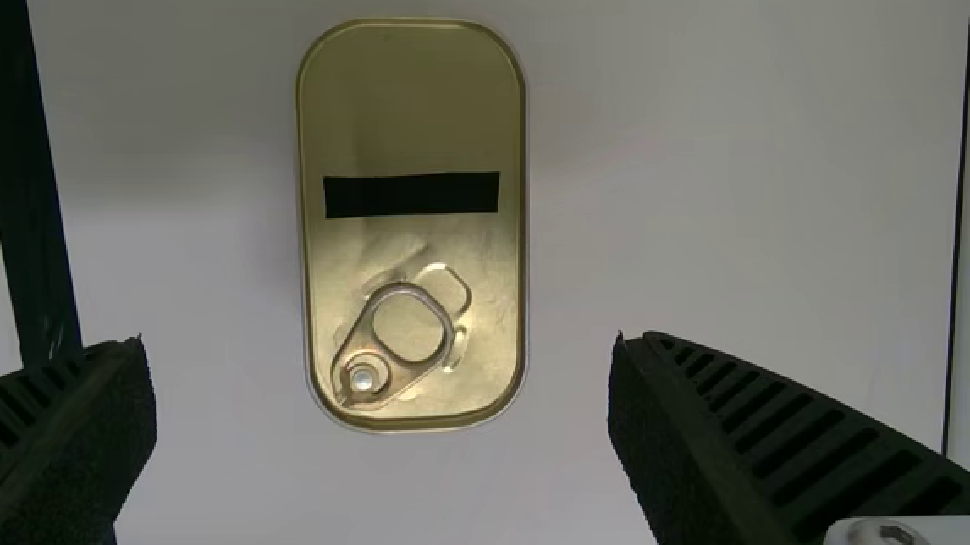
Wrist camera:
Determine whether the tin at (410,129) is wider than 4 centimeters. Return a boolean. Answer: True
Give the true size of the tin at (410,129) along its longest axis. Answer in a sentence. Answer: The true length of the tin at (410,129), not its pixel size, is 10.1 centimeters.
What's the range from the camera to the tin at (410,129)? Answer in a sentence. Answer: As far as I can tell, the tin at (410,129) is 16.2 centimeters from the camera.
